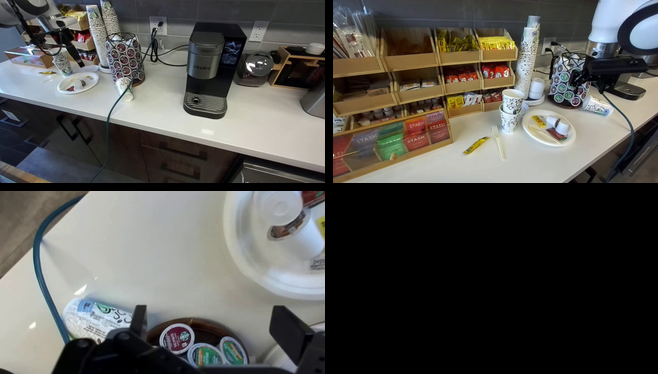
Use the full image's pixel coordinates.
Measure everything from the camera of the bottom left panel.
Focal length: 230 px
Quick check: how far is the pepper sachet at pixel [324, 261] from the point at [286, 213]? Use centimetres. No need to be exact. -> Roughly 11 centimetres in a straight line.
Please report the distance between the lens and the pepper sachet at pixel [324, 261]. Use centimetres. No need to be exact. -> The pepper sachet at pixel [324, 261] sits about 29 centimetres away.
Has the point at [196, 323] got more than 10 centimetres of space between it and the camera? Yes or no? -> Yes.
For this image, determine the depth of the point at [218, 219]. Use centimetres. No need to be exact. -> 29 centimetres, roughly.
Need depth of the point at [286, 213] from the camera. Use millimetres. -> Somewhere near 229 millimetres.
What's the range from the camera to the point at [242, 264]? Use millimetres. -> Estimated at 296 millimetres.
